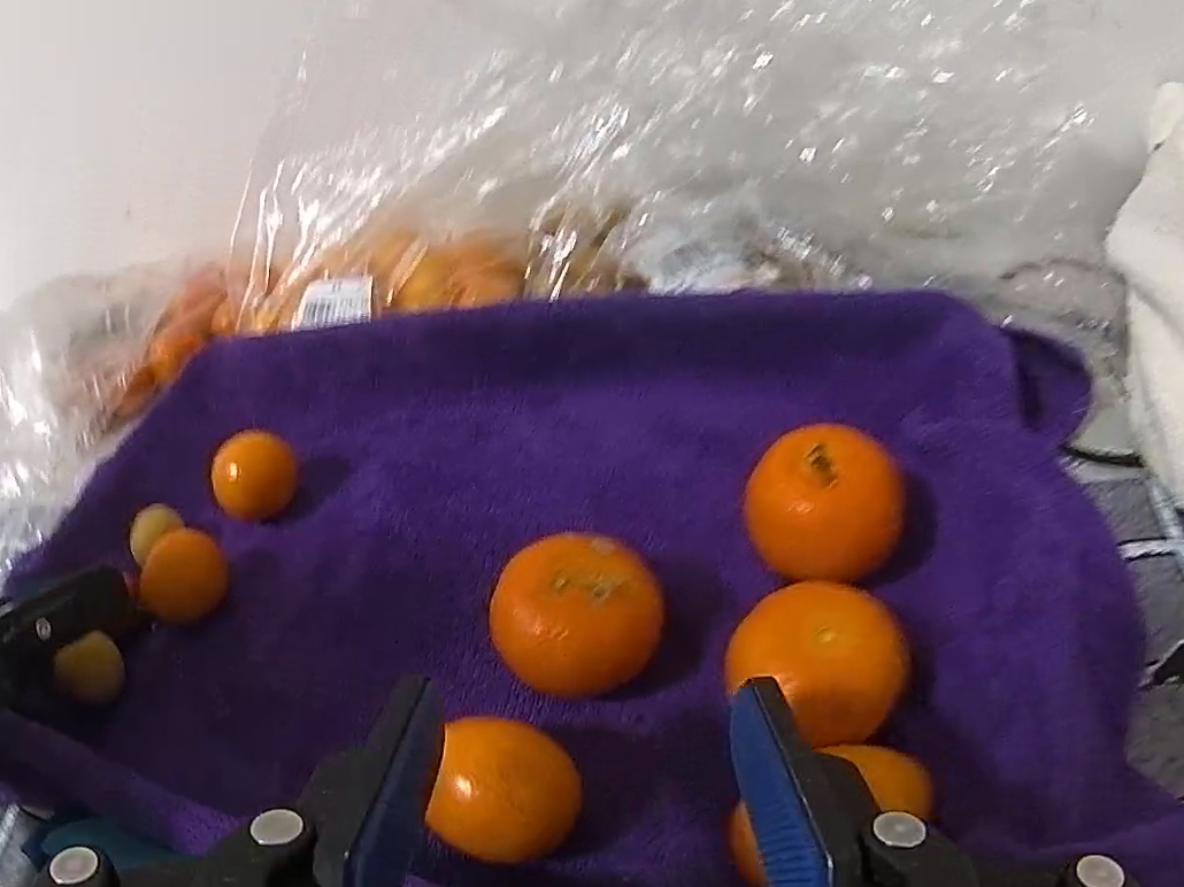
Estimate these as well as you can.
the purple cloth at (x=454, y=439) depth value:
26.1 centimeters
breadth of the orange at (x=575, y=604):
4.2 centimeters
